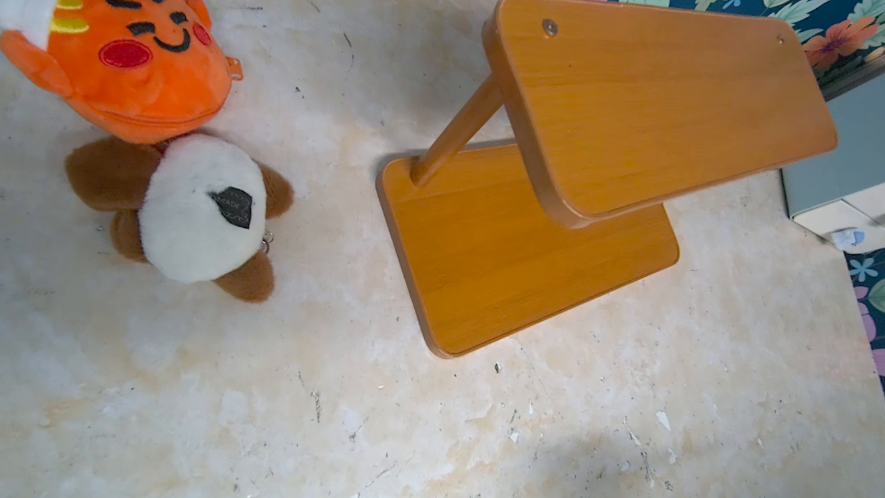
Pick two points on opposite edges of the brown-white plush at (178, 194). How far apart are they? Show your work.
Physical size ≈ 6.7 cm
Edges: (156, 266), (197, 134)
Size in pixels = sqrt((197 - 156)^2 + (266 - 134)^2) = 138 px
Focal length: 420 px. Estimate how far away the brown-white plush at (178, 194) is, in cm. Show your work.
Depth = focal length * physical size / size in pixels = 420 * 6.7 / 138 = 20.4 cm
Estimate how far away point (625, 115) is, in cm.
19.2
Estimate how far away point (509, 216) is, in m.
0.328
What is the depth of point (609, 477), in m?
0.328
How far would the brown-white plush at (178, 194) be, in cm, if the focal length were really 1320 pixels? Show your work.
Depth = focal length * physical size / size in pixels = 1320 * 6.7 / 138 = 64.1 cm
